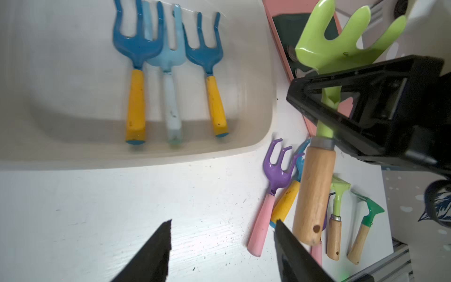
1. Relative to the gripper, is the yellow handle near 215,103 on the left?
yes
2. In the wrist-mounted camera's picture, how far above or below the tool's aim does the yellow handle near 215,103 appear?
up 0.5 inches
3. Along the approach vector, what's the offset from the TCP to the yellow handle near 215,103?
roughly 8.2 inches
